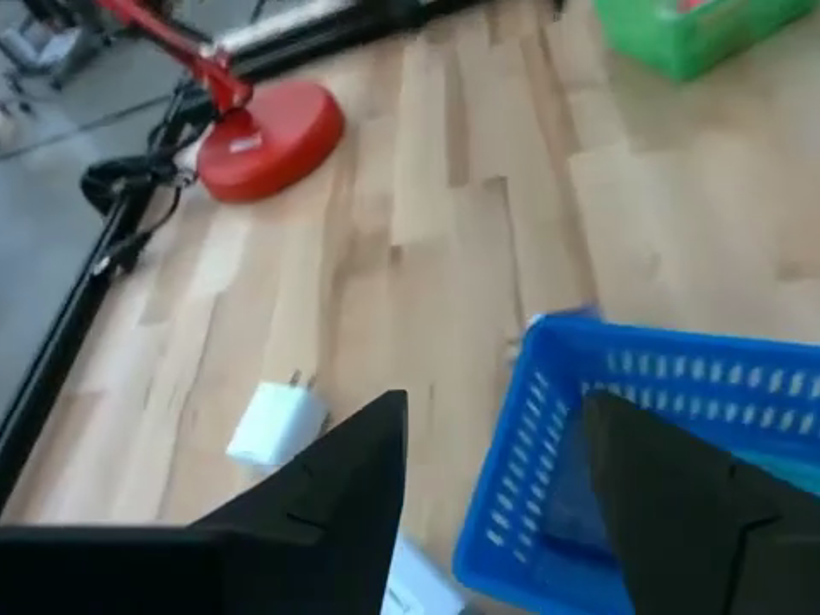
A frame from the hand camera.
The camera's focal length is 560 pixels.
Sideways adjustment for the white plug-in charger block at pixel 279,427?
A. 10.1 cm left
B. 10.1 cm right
A
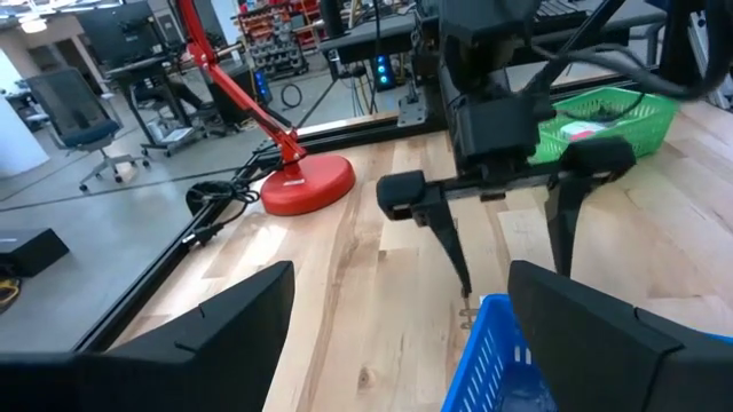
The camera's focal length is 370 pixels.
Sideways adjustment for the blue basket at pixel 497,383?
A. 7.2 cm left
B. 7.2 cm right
B
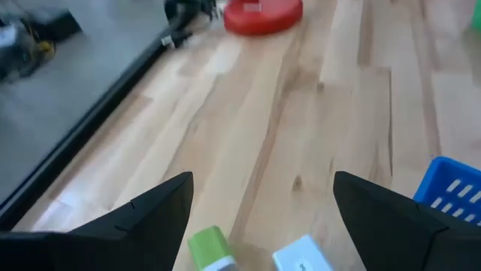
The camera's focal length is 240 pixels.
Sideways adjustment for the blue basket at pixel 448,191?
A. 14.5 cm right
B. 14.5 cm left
A
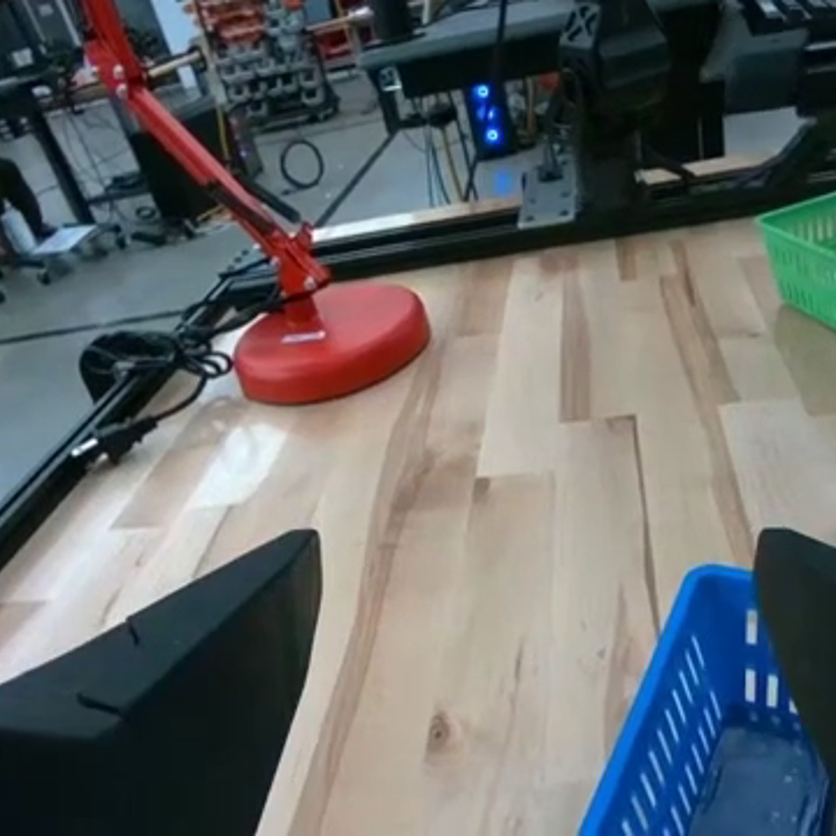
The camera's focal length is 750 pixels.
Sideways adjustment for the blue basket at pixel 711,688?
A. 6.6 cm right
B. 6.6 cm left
A
